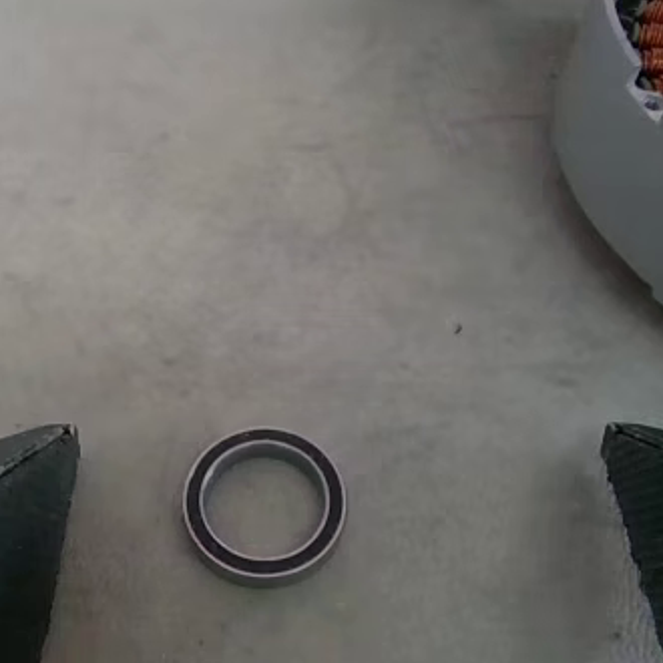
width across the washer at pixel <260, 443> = 2.0 centimeters
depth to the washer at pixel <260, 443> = 10.4 centimeters
